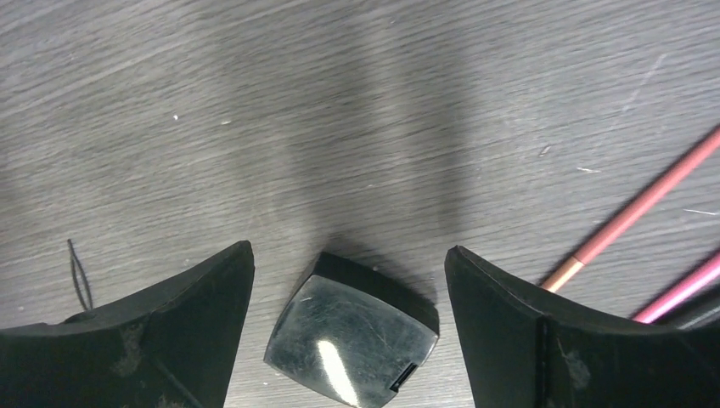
<question>Depth to the red pencil at (638, 208), please. Measure in cm. Digits only.</question>
<answer>14.0</answer>
<question>Depth estimate for the pink pencil at (679, 289), please. Measure in cm. Digits only.</question>
<answer>15.1</answer>
<question>Distance of the black compact at (352, 340) from the lens (cm)? Digits only.</question>
<answer>16.1</answer>
<question>For the log: distance between the red pencil at (638, 208) and the pink pencil at (679, 289) (cm)? Digits only.</question>
<answer>4.4</answer>
